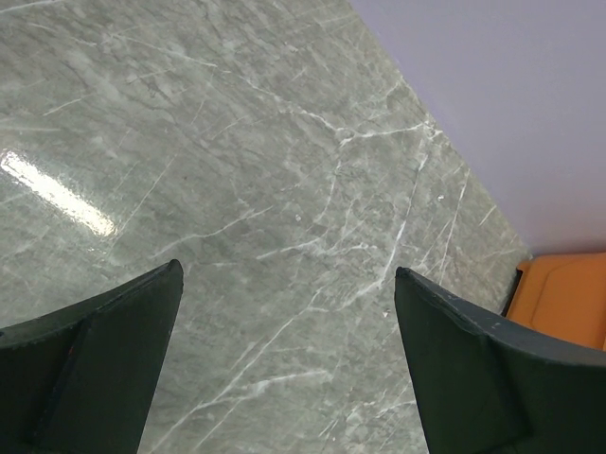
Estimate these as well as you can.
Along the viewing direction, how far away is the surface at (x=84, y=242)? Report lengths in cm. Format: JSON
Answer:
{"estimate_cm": 29.6}
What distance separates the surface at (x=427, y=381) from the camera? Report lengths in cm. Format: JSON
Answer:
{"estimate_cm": 11.1}
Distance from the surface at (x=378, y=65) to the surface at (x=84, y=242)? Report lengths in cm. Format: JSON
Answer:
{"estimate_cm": 41.0}
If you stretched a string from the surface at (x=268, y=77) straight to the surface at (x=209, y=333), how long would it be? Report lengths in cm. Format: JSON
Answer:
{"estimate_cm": 27.2}
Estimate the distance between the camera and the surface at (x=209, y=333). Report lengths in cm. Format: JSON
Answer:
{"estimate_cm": 34.9}
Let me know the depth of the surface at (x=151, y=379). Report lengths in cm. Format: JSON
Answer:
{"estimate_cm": 12.1}
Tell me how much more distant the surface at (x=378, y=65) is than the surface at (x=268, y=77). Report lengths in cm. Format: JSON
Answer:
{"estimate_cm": 9.4}
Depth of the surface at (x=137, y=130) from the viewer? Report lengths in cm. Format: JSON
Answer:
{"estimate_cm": 32.3}
